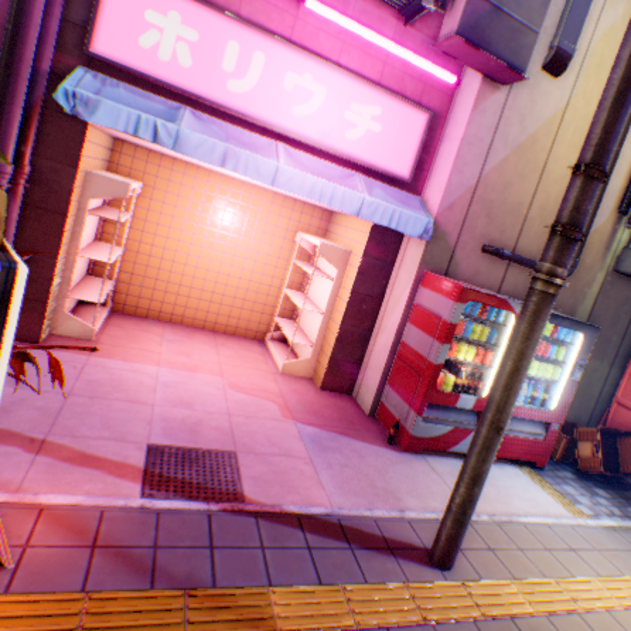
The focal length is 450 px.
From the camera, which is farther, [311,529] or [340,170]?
[340,170]

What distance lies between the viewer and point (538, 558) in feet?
13.0

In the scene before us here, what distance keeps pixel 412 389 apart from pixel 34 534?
3.75 m

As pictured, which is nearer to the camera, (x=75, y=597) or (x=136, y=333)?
(x=75, y=597)

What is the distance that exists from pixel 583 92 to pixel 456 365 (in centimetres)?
407

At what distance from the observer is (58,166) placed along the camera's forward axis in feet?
16.5

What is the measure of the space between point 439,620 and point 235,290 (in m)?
5.74

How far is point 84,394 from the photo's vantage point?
4674 millimetres

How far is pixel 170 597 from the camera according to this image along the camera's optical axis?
2714 mm

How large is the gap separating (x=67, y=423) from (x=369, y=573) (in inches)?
109

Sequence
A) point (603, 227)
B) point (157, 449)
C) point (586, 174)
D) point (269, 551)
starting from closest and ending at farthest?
point (586, 174)
point (269, 551)
point (157, 449)
point (603, 227)

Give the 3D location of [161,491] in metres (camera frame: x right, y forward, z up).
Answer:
(-1.12, 3.58, -1.31)

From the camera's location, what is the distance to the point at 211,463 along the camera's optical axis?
13.4 feet

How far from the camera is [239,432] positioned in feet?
15.6

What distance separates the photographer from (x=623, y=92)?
109 inches

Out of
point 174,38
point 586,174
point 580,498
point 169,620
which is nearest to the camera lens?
point 169,620

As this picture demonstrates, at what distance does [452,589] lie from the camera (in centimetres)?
331

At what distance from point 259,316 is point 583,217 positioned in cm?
579

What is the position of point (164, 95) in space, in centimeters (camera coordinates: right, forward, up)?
(-158, 498, 236)

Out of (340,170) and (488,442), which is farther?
(340,170)

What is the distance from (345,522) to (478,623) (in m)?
1.18

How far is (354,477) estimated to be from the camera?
4482 millimetres

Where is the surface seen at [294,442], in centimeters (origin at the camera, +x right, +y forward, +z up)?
(-19, 486, -132)
